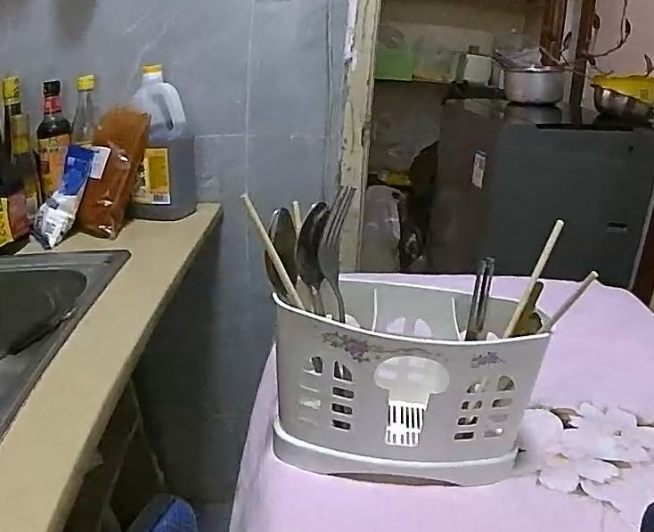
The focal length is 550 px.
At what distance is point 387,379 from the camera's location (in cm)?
33.9

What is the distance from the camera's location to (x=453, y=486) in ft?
1.216

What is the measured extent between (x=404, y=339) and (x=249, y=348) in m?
0.800

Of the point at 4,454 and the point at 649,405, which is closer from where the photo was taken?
the point at 4,454

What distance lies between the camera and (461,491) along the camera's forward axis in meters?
0.366

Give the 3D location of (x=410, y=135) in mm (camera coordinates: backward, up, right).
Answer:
(-2140, 528, 318)

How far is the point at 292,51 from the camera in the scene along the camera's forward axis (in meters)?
0.874

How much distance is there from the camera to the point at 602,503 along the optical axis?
33.7 centimetres

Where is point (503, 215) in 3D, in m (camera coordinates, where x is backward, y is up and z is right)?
(-1.348, 0.136, 0.445)

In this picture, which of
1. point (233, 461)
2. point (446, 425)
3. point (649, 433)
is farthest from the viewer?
point (233, 461)

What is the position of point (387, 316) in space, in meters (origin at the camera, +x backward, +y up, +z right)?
(-0.401, -0.037, 0.044)

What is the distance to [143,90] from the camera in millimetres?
828

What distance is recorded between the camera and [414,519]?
34.1 centimetres

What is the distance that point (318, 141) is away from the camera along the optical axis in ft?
3.071

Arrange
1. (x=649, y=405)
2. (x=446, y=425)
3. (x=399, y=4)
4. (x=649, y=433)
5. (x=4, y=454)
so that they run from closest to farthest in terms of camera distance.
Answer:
(x=446, y=425) < (x=4, y=454) < (x=649, y=433) < (x=649, y=405) < (x=399, y=4)

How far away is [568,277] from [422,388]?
4.099ft

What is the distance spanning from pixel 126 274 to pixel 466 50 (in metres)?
1.861

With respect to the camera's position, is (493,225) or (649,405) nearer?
(649,405)

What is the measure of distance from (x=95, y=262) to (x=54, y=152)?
0.287 m

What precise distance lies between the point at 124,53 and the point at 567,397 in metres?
0.865

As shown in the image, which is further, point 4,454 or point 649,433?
point 649,433

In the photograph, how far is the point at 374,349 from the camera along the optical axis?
0.330m

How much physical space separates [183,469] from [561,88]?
4.874 feet
